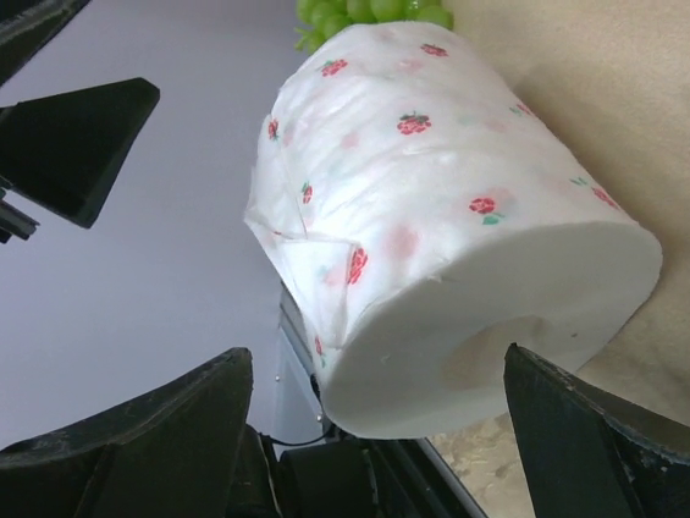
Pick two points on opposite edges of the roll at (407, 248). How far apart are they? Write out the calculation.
True span: about 9.4 cm
Edge pixels: (311, 340), (540, 122)
Span in pixels = sqrt((540 - 311)^2 + (340 - 122)^2) = 316 px
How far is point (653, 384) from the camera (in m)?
0.158
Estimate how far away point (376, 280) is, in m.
0.115
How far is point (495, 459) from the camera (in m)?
0.236
